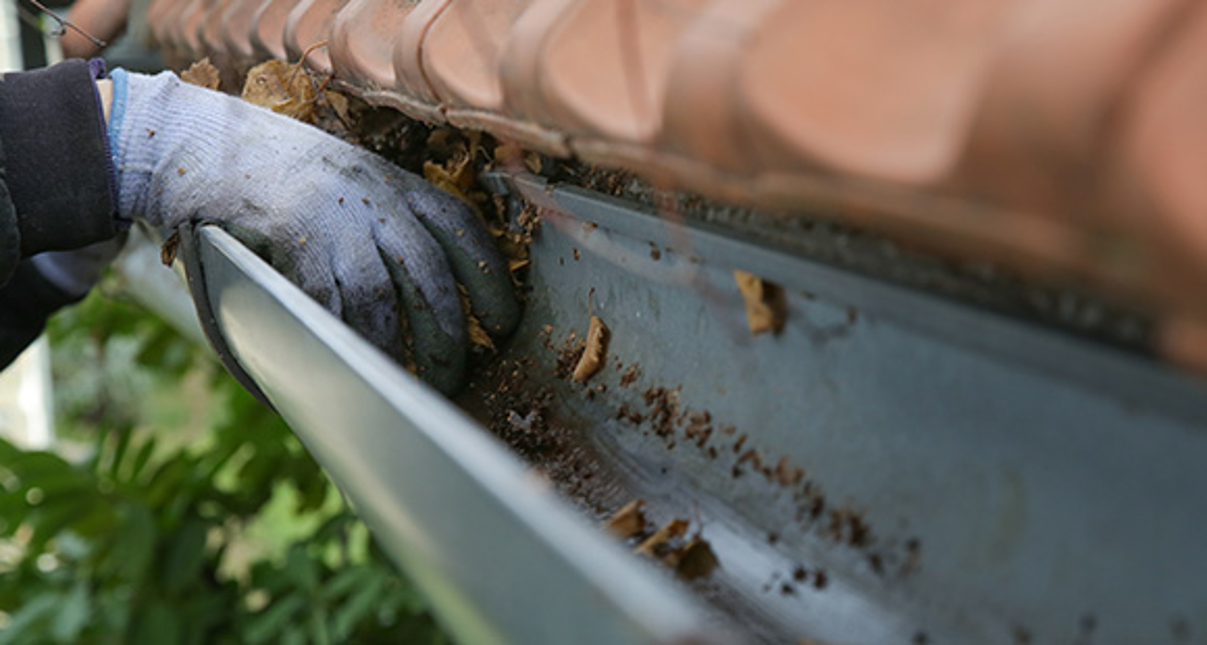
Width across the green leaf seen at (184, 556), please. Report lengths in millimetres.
roughly 25 millimetres
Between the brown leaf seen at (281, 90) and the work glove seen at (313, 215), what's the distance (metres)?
roughly 0.108 metres
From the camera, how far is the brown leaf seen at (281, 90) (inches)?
roughly 29.8 inches
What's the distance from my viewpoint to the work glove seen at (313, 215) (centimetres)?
roughly 67.5 centimetres
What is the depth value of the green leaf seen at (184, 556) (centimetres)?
roughly 117.9 centimetres
